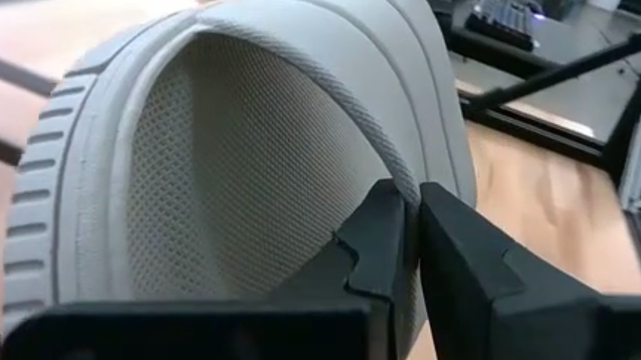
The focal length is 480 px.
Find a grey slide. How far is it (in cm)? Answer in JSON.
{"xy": [229, 122], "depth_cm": 13.0}
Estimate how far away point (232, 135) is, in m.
0.131
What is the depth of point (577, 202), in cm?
64.9
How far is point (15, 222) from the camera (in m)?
0.086
